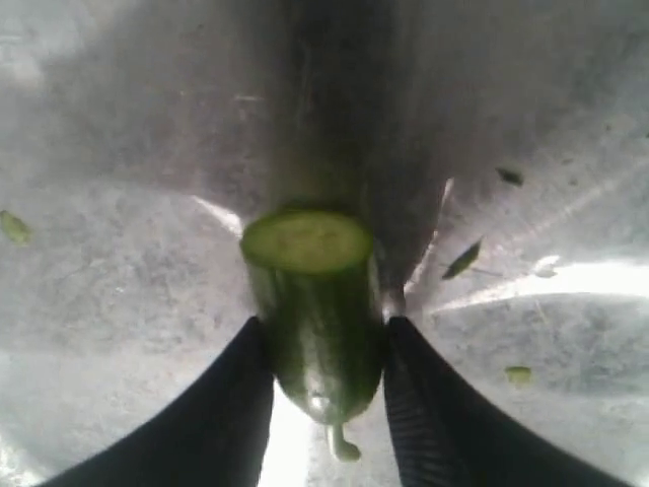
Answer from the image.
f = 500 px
How far would my fingertips travel in a straight line to get to the vegetable?
Around 32mm.
